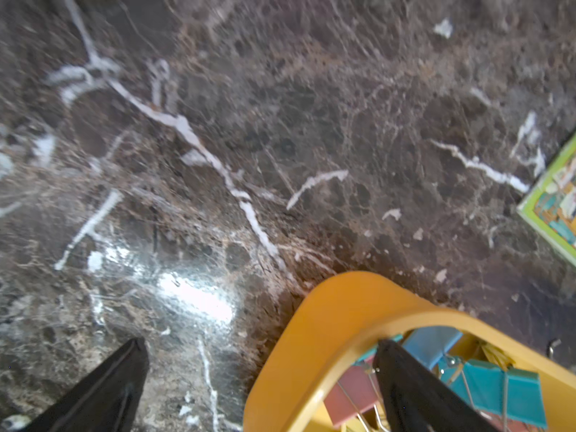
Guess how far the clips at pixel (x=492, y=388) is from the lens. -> 6.6 inches
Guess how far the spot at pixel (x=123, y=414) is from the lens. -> 2.9 inches
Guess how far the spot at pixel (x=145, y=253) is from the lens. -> 5.2 inches
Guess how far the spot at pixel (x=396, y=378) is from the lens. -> 3.5 inches
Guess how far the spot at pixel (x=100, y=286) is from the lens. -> 5.1 inches
